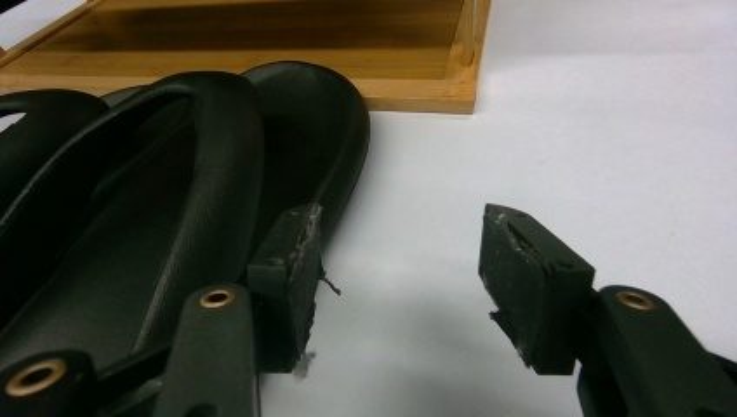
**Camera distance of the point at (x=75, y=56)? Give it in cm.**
35.2 centimetres

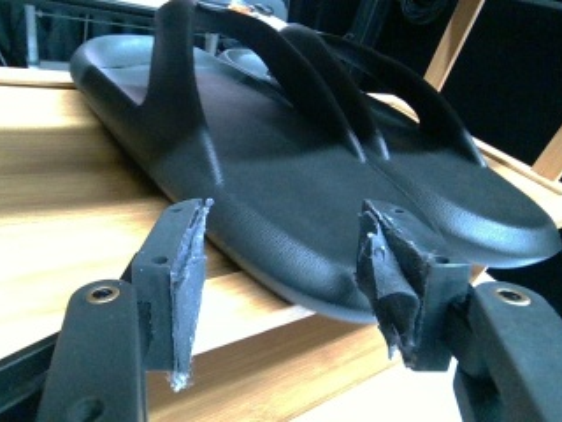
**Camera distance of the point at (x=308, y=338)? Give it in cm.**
36.2 centimetres

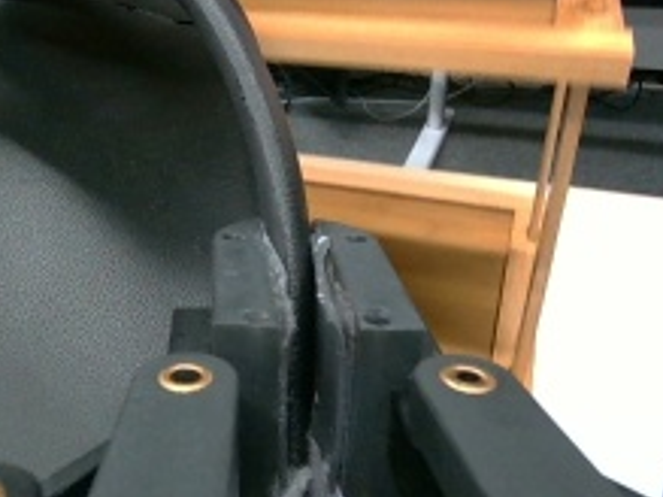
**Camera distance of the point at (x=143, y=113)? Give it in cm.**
15.6 centimetres

